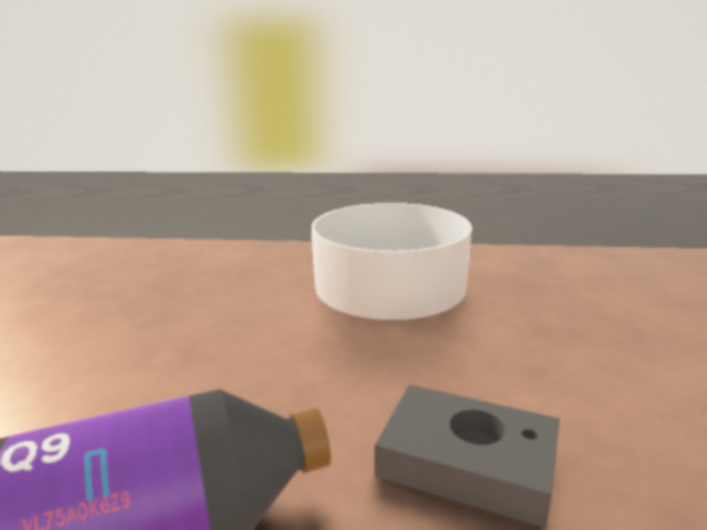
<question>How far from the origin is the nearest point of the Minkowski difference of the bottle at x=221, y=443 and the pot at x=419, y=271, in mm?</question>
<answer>184 mm.</answer>
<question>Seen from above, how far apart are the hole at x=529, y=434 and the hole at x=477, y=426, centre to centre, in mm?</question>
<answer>28 mm.</answer>
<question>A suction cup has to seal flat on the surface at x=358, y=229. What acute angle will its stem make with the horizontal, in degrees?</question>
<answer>1°.</answer>
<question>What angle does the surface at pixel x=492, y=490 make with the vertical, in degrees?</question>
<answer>0°.</answer>
